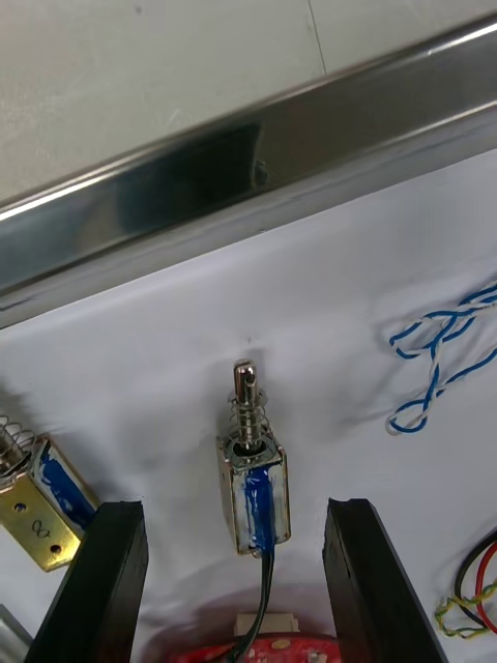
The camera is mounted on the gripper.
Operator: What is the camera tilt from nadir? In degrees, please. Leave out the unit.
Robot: 24
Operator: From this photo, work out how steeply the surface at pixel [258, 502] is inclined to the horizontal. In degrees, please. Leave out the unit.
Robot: 3
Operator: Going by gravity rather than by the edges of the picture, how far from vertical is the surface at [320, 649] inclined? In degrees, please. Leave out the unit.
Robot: 82
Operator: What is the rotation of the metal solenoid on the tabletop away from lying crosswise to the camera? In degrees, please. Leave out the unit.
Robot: 87
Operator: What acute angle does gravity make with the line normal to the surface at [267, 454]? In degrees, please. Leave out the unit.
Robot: 66
